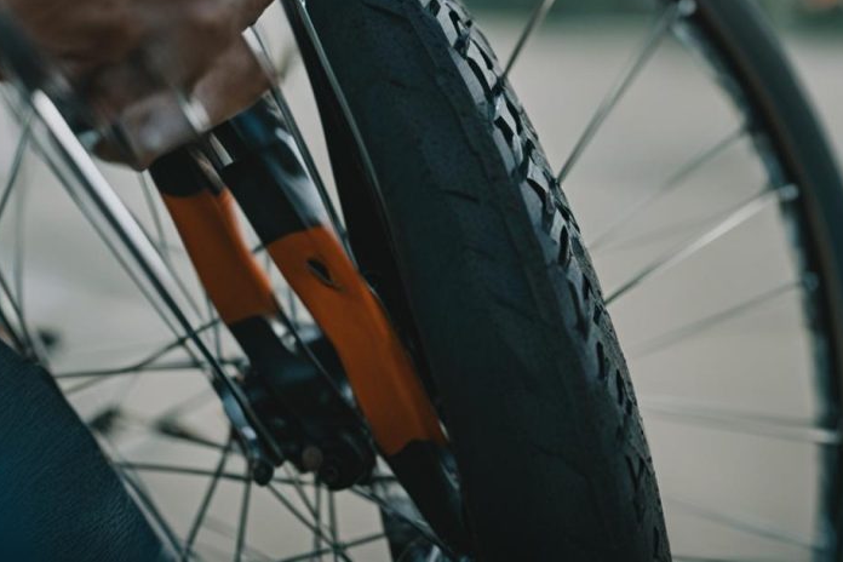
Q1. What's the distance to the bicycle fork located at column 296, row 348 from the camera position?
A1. roughly 108.4 cm

